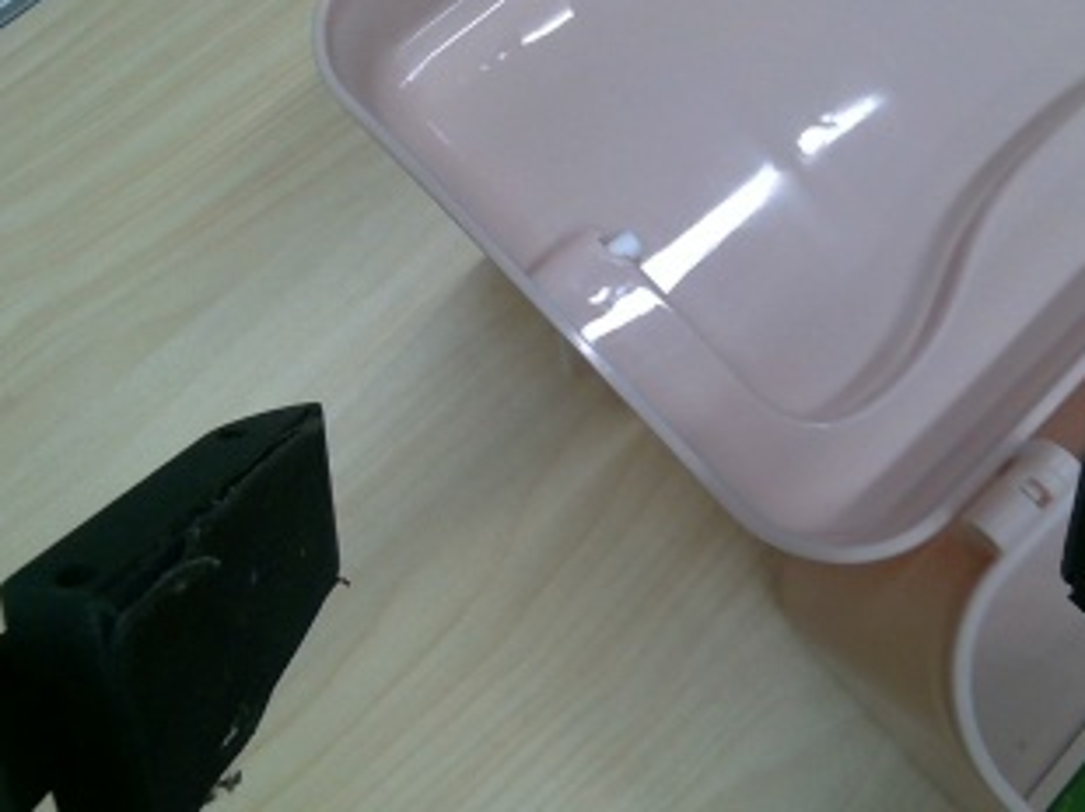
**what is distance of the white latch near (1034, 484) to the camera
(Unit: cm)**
12.2 cm

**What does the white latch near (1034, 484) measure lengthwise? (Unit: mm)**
19 mm

